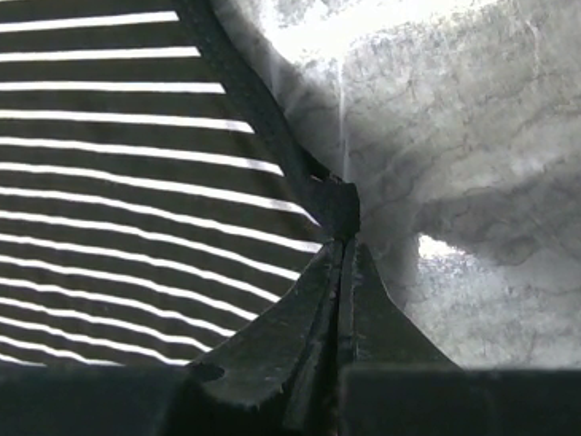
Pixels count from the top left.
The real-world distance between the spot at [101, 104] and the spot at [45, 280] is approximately 3.1 inches.
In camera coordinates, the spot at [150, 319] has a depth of 8.5 inches.
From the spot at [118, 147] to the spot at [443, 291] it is 4.2 inches.
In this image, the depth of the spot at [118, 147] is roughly 7.8 inches.
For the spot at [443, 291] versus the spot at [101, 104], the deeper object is the spot at [101, 104].
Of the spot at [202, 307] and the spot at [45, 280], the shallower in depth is the spot at [202, 307].
